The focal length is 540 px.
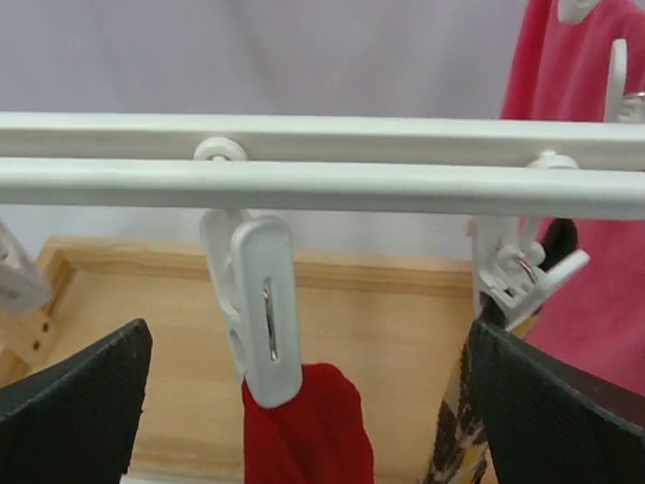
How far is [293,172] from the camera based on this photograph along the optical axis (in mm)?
120

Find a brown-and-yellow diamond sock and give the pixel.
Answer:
(452, 477)

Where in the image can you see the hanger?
[289,179]

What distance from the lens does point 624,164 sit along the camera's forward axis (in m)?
0.130

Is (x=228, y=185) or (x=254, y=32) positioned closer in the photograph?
(x=228, y=185)

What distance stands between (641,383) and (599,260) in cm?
7.4

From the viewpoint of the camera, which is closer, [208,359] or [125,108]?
[208,359]

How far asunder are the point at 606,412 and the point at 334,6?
21.92 inches

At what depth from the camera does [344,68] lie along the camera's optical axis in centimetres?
62.5

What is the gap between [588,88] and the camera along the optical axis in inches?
12.22

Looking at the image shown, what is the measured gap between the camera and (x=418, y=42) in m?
0.591

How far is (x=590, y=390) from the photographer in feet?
0.309

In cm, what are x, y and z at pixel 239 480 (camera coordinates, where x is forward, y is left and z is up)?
(43.9, 6.9, -19.7)

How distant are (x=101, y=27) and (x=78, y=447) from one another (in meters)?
0.621

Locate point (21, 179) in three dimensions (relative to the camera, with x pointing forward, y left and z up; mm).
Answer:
(111, 62, 13)

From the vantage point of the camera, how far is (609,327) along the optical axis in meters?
0.298

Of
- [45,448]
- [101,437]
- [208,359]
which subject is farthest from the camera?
[208,359]

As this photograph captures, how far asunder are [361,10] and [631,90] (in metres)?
0.359

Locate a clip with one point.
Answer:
(261, 303)

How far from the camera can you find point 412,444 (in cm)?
49.0
